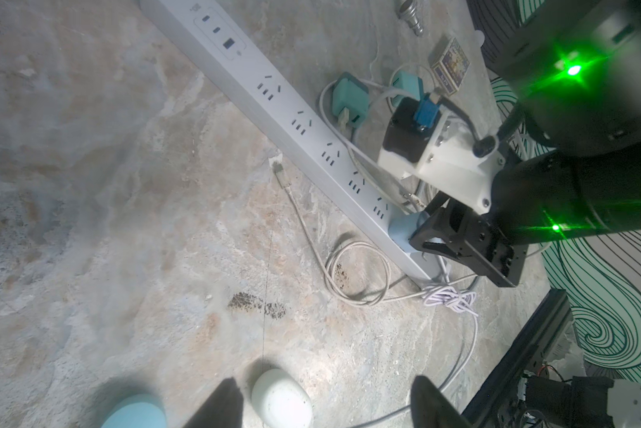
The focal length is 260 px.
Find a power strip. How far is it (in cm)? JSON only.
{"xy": [198, 26], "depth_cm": 23.2}
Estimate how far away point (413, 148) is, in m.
0.194
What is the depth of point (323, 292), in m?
0.295
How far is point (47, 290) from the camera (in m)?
0.186
